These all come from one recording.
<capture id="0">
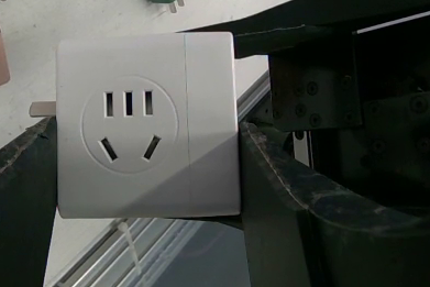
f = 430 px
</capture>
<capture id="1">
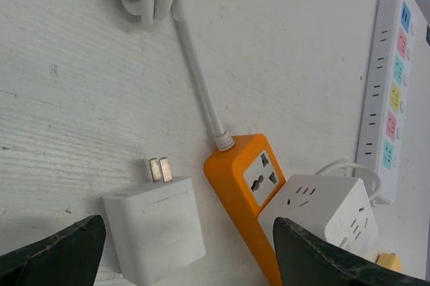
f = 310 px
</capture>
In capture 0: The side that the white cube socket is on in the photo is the left.
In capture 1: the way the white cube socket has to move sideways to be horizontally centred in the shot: left.
